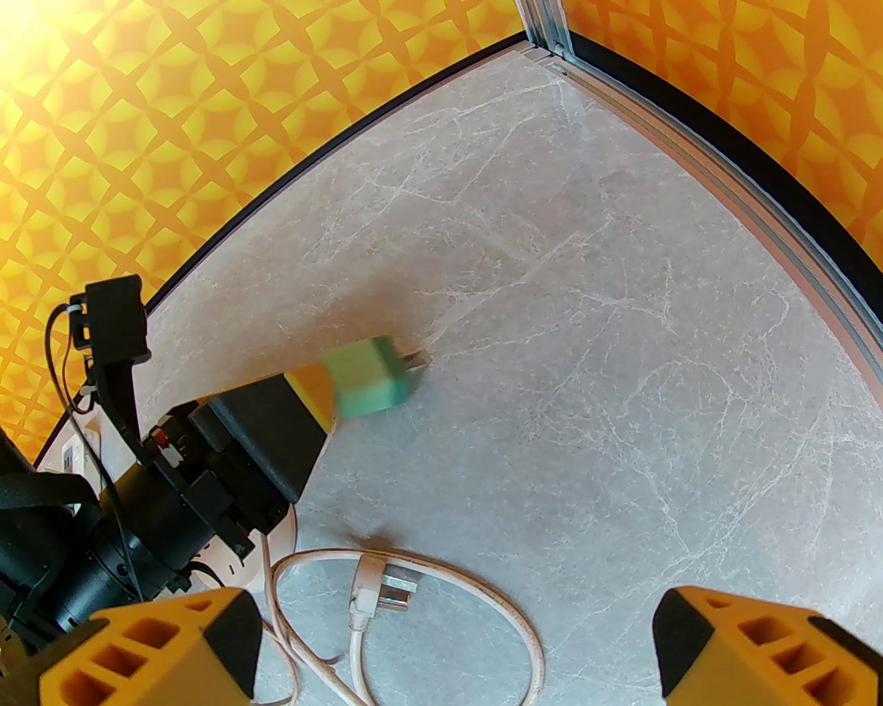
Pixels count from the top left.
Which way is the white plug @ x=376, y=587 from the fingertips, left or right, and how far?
I'd say 0.040 meters to the left.
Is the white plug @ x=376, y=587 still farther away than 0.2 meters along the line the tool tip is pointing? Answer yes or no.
no
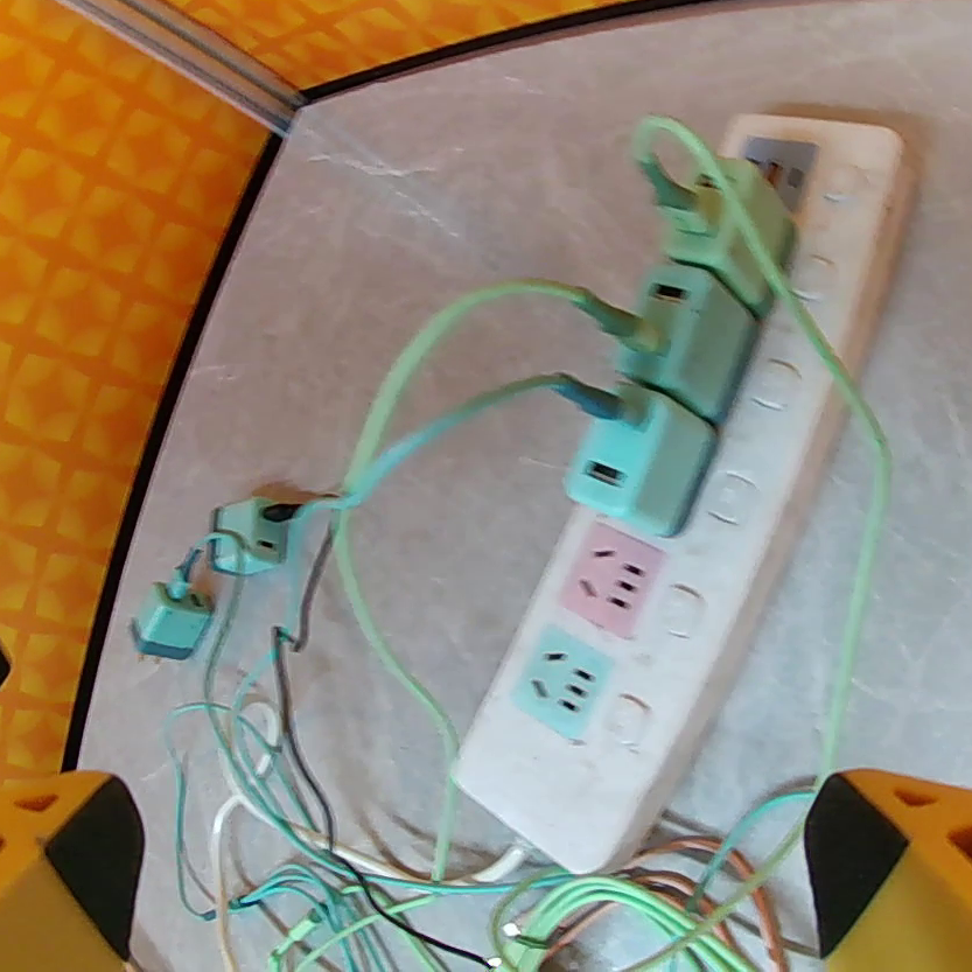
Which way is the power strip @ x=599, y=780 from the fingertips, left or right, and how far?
I'd say 0.049 meters to the right.
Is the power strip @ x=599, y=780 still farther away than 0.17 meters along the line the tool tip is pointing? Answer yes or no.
no
